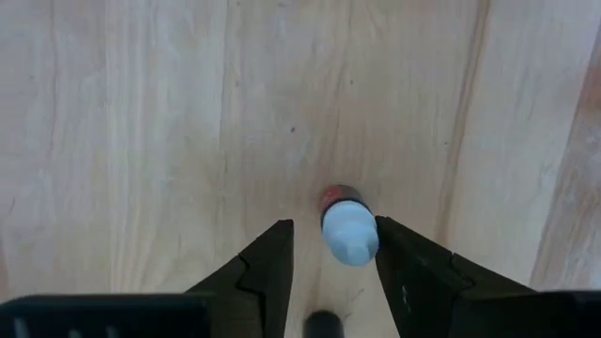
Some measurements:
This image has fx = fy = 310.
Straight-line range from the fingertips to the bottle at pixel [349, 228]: 0.02 metres.
